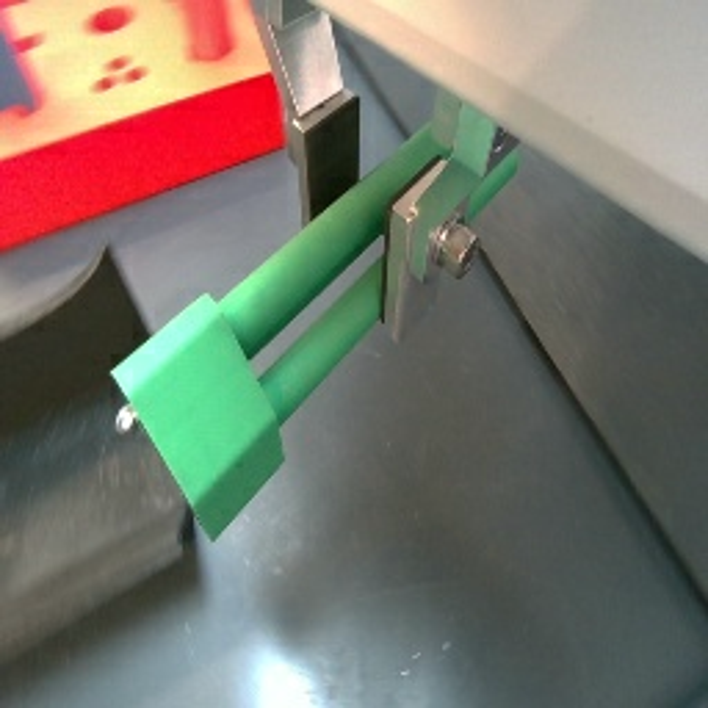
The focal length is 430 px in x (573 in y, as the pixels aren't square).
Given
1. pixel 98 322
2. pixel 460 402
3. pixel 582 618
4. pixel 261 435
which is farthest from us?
pixel 460 402

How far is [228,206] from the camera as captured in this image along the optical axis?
0.318 metres

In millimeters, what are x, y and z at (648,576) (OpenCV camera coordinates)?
(142, 78, 200)

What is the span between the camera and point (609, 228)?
0.228 meters

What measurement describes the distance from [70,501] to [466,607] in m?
0.196

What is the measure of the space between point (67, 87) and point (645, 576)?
41.5 cm

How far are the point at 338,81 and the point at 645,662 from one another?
0.218 meters

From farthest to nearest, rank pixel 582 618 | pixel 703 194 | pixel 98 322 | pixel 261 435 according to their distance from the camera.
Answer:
1. pixel 98 322
2. pixel 582 618
3. pixel 261 435
4. pixel 703 194

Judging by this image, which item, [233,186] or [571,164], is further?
[233,186]

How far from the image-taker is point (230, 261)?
0.294 m

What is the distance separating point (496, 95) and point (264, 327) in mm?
76

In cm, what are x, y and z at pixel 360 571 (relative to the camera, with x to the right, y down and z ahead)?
(0.7, 7.7, 20.4)

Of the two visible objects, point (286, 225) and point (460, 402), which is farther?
point (286, 225)

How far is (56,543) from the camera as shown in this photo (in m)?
0.205

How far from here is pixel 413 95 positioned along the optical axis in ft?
1.113

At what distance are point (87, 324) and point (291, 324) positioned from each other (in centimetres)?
11.1

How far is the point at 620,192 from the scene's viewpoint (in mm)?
59

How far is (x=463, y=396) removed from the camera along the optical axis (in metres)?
0.244

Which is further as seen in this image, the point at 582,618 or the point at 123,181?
the point at 123,181

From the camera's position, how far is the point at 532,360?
0.832ft

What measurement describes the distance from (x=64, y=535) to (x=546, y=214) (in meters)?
0.288

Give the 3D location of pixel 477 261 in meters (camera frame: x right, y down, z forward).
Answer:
(0.088, -0.047, 0.289)

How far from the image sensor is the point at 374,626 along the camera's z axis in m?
0.194
